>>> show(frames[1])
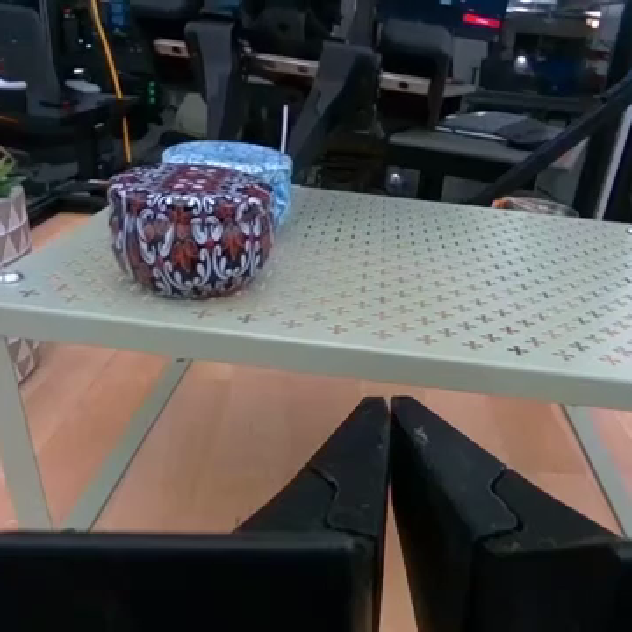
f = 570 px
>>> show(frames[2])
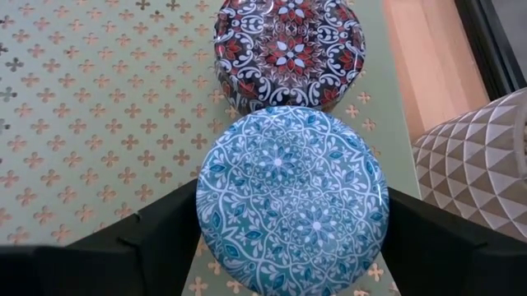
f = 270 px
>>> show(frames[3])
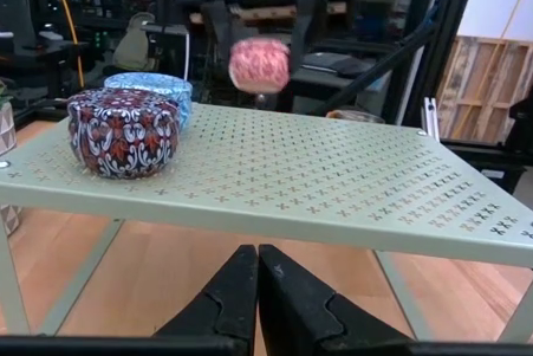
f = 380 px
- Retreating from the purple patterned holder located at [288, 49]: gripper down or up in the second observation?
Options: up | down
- down
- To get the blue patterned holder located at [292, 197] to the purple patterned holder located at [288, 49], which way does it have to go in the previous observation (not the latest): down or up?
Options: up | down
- up
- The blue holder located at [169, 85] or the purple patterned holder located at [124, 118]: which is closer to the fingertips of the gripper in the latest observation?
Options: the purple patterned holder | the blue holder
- the purple patterned holder
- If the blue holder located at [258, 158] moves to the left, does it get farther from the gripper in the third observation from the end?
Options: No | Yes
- Yes
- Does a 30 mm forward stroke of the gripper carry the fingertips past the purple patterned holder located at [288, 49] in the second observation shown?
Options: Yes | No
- Yes
